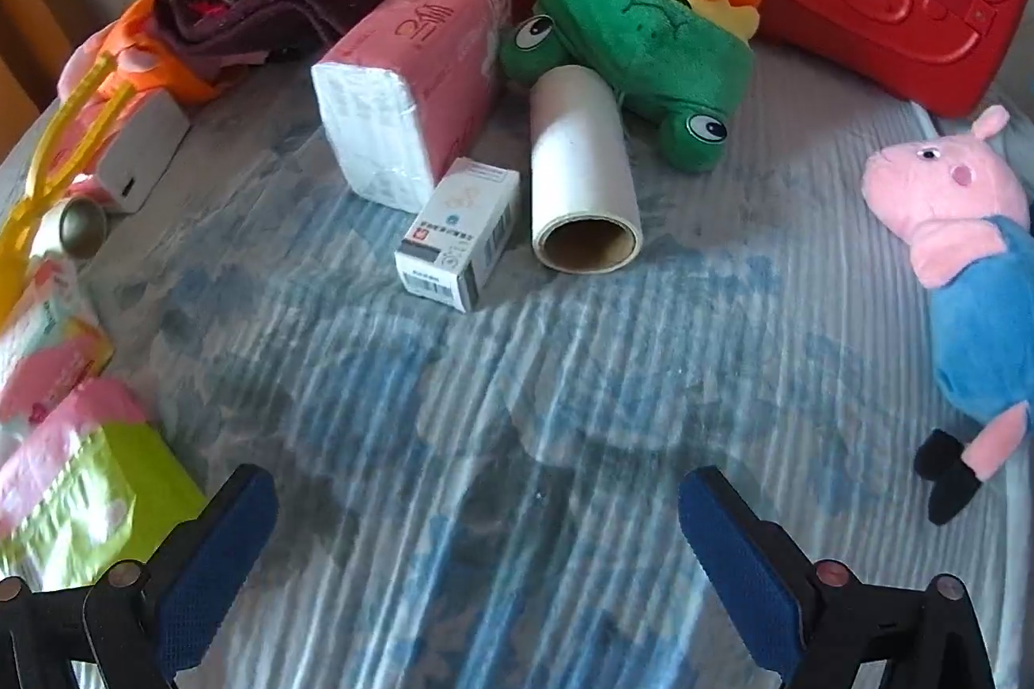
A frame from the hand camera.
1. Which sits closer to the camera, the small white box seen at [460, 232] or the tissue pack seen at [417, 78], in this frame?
the tissue pack
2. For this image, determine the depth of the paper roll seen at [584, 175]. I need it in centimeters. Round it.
19cm
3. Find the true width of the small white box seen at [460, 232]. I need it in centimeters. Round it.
4cm
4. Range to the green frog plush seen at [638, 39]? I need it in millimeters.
189mm
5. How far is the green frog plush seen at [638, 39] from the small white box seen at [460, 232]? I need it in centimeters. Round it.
13cm
